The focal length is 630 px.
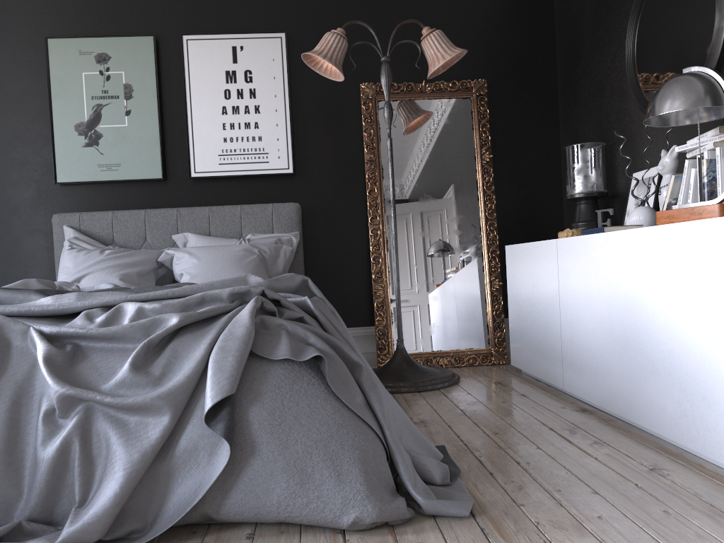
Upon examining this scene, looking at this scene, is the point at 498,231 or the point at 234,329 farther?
the point at 498,231

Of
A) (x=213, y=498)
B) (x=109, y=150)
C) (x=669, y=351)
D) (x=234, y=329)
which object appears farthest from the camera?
(x=109, y=150)

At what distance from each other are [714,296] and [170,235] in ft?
11.7

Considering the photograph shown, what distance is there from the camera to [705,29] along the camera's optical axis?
3.07m

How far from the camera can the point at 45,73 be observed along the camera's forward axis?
463 cm

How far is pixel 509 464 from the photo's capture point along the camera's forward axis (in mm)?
2401

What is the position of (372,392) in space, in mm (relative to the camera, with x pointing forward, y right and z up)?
(2156, 35, -371)

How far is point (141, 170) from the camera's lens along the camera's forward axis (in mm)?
4652

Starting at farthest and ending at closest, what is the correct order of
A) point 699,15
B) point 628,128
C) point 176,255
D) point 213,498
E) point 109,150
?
point 109,150 → point 176,255 → point 628,128 → point 699,15 → point 213,498

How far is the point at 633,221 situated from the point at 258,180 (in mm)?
2730

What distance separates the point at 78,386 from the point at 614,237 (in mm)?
2252

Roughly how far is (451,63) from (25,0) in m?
3.16

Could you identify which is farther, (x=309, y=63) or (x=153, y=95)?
(x=153, y=95)

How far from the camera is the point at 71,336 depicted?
2097 mm

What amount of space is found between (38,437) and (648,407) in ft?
7.48

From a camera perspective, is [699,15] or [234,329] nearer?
[234,329]

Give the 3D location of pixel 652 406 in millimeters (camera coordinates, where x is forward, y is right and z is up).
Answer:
(2566, 1191, -500)

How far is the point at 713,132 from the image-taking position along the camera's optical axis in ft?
8.43

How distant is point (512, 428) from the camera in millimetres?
2900

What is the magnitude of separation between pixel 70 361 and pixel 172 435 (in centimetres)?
44

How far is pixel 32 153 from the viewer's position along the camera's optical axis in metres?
4.64

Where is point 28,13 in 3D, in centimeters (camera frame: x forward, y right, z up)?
(461, -245, 199)

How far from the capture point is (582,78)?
14.8 feet
